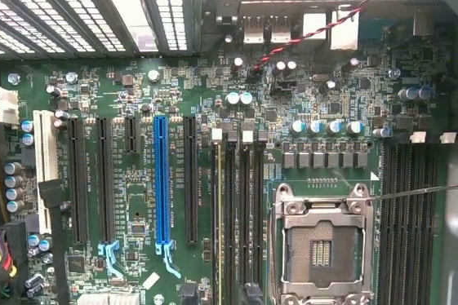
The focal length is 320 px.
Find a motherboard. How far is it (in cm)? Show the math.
Location: (203, 129)
Endpoints: (13, 218), (442, 202)
Apparent size = √((442 - 13)² + (218 - 202)²) = 429 px
True size ≈ 32.0 cm
Distance = focal length · true size / apparent size = 320 · 32.0 / 429 = 23.9 cm
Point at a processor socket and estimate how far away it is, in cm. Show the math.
Location: (320, 239)
Endpoints: (269, 250), (371, 250)
Apparent size = 371 - 269 = 102 px
True size ≈ 7.7 cm
Distance = focal length · true size / apparent size = 320 · 7.7 / 102 = 24.2 cm
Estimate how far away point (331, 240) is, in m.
0.24
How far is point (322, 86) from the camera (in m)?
0.23
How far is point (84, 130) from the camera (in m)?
0.23
